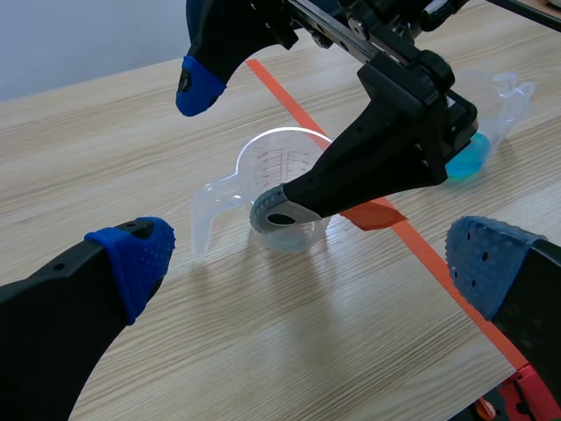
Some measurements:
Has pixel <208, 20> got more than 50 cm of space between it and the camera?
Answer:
No
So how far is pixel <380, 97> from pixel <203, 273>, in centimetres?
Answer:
Just about 26.0 cm.
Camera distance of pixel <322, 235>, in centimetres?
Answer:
About 35.0 cm.
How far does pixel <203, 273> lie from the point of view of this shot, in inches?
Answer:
I'd estimate 13.0 in.
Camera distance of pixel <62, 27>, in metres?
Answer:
The camera is 0.813 m from pixel <62, 27>.
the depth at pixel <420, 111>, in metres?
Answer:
Approximately 0.103 m.
